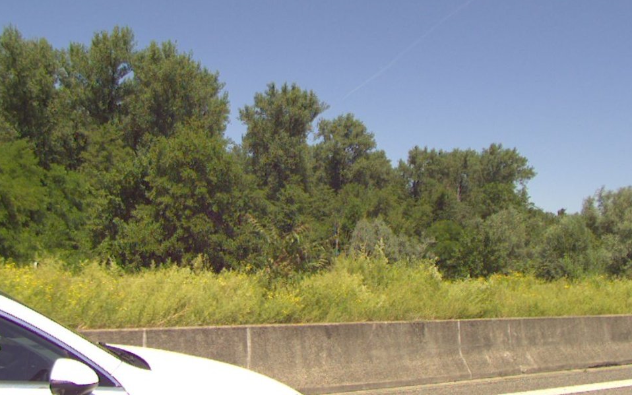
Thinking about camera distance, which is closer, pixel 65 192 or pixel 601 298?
pixel 601 298

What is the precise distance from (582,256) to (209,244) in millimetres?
33230

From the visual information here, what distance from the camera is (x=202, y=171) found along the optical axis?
123 ft

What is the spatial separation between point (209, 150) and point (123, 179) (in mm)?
6802

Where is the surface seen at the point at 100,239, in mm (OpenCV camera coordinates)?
(-11137, 2031, 32281)

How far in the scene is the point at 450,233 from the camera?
221 ft

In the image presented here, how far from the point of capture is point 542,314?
11332mm

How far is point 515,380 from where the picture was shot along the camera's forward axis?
889cm

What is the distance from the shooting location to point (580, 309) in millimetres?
12172

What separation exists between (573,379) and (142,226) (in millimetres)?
27135

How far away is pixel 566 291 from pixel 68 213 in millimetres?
38896

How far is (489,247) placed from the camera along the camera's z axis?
2285 inches

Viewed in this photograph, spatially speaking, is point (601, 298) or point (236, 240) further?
point (236, 240)

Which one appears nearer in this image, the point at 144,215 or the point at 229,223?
the point at 144,215

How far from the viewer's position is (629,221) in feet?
282

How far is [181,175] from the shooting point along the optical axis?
3773 centimetres

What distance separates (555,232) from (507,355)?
157 feet

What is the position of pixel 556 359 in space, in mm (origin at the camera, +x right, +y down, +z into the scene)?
(3869, 2568, 11071)

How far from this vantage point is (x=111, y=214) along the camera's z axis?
34802 mm

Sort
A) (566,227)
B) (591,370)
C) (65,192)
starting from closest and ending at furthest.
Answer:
(591,370)
(65,192)
(566,227)

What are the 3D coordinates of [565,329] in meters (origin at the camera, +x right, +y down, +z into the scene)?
(4.20, 2.19, 11.66)

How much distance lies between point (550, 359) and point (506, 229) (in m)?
56.5

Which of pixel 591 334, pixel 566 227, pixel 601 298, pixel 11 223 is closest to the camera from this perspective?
pixel 591 334
